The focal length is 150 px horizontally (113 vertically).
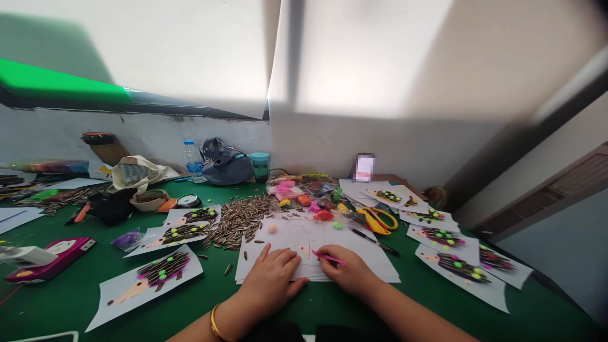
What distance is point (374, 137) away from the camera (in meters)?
0.634

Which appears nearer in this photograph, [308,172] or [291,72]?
[291,72]

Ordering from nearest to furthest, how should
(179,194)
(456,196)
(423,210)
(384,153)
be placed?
(423,210)
(179,194)
(384,153)
(456,196)

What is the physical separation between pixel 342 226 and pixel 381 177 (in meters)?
0.423

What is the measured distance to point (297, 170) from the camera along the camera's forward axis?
0.725 metres

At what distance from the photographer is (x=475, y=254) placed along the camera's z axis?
38.2 cm

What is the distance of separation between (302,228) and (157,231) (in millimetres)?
392

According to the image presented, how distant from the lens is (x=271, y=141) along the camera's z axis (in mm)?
640

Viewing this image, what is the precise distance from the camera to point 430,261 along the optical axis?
369mm

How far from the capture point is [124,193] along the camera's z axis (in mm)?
481

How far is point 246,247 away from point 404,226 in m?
0.471

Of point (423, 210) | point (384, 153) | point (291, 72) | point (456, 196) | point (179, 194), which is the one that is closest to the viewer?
point (291, 72)

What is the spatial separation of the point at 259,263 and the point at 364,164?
601 millimetres

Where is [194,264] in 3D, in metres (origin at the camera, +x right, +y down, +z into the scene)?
(-0.227, 0.266, 0.333)

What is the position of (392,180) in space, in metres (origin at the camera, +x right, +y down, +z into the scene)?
(0.443, 0.046, 0.712)

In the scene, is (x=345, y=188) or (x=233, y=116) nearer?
(x=233, y=116)

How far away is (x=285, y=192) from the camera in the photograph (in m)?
0.538

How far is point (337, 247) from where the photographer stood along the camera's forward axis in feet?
1.068

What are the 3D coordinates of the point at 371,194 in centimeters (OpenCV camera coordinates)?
(28.6, 11.0, 59.1)

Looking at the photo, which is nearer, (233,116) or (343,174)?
(233,116)

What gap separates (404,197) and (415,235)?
174mm

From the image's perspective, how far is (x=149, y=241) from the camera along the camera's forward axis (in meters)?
0.383

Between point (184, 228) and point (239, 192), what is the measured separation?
21.7 centimetres
